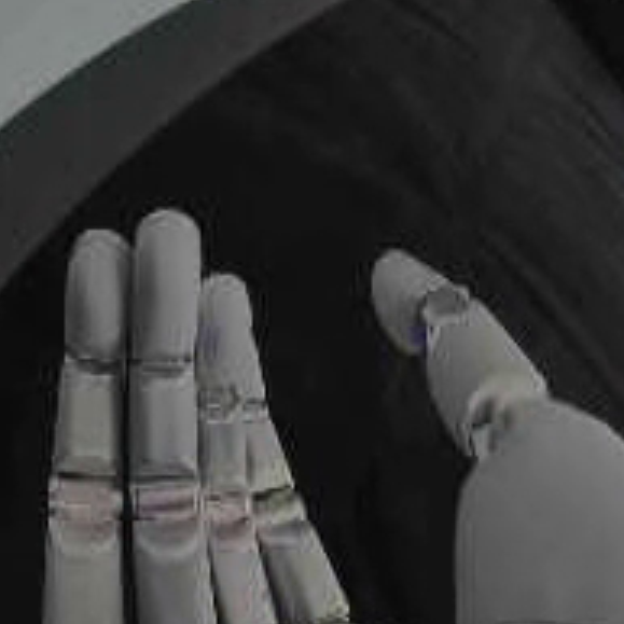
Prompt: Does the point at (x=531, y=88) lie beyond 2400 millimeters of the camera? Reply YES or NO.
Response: NO

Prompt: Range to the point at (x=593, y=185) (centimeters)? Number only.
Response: 144.4

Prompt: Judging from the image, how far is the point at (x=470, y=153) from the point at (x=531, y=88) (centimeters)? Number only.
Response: 67.0

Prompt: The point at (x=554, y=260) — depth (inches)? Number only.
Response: 44.0

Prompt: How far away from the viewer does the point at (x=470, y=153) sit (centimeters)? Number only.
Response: 109.6

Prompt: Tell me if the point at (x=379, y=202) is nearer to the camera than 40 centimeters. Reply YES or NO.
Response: NO

